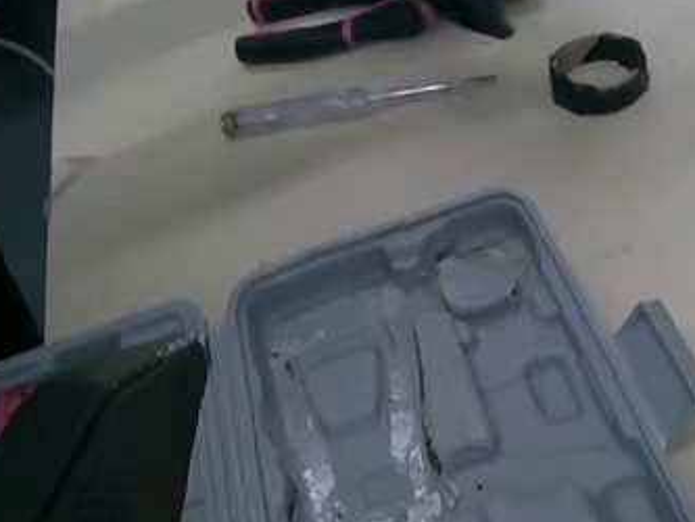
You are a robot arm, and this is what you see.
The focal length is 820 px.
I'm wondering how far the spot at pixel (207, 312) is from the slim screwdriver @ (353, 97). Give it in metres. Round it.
0.14 m
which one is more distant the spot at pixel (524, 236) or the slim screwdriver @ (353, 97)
the slim screwdriver @ (353, 97)
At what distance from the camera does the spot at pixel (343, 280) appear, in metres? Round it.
0.34 m
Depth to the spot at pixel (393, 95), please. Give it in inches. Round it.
17 in
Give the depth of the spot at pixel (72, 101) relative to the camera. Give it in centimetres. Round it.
51 cm
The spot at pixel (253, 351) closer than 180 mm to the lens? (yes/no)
no
